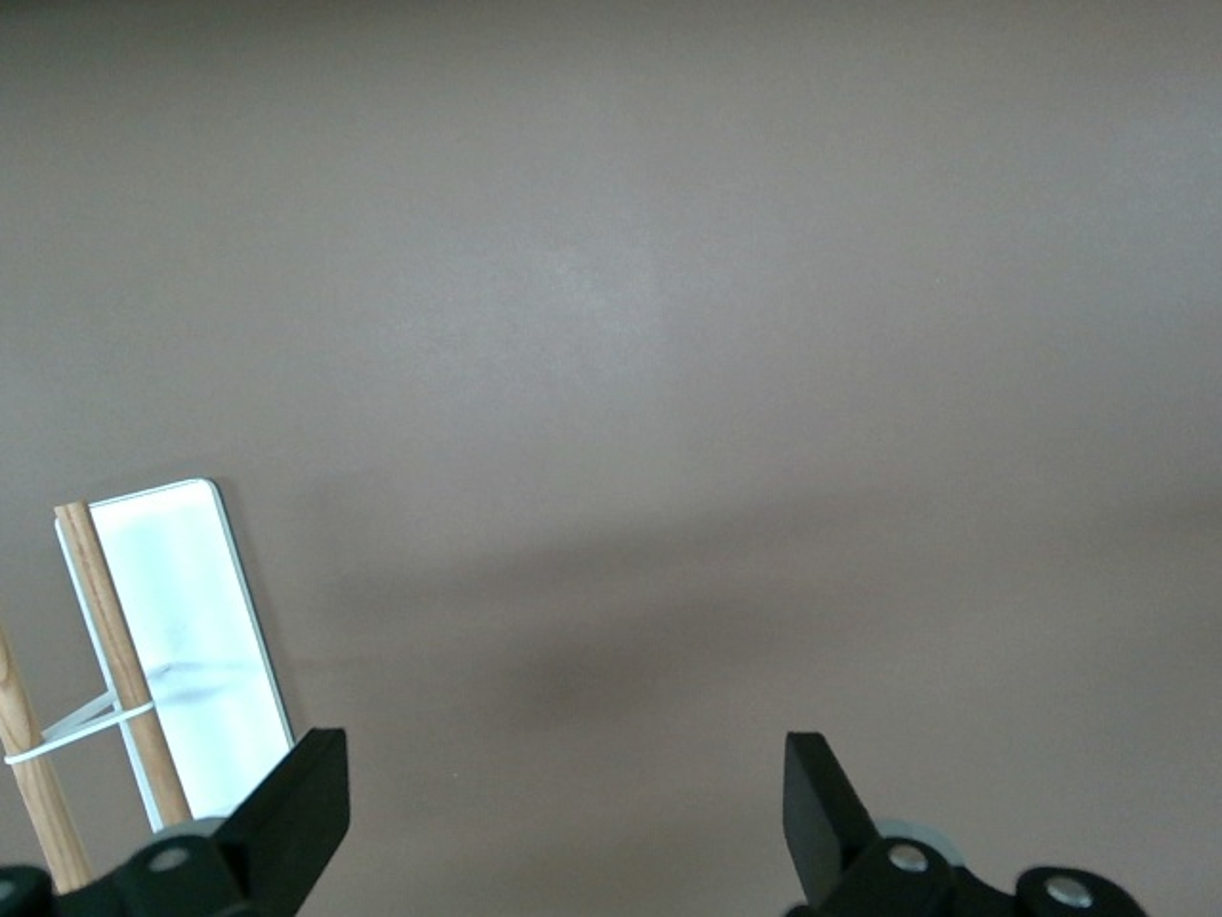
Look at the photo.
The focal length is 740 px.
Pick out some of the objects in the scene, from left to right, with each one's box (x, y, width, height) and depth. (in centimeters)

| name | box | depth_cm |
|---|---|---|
| wooden stick | [0, 627, 92, 267] | 38.4 |
| wooden stick | [55, 501, 136, 324] | 38.8 |
| white rectangular board | [90, 480, 202, 338] | 50.6 |

